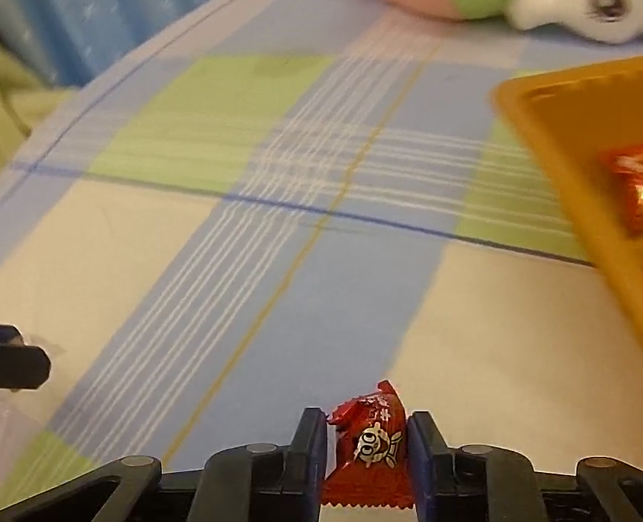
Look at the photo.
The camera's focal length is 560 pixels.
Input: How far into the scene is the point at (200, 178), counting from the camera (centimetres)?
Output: 36.9
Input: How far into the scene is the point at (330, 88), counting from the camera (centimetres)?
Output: 41.4
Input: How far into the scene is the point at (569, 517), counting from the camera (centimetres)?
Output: 7.9
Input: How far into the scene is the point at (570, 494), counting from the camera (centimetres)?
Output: 8.0
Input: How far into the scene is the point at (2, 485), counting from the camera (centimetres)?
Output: 23.6
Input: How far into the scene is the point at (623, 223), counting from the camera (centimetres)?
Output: 24.9
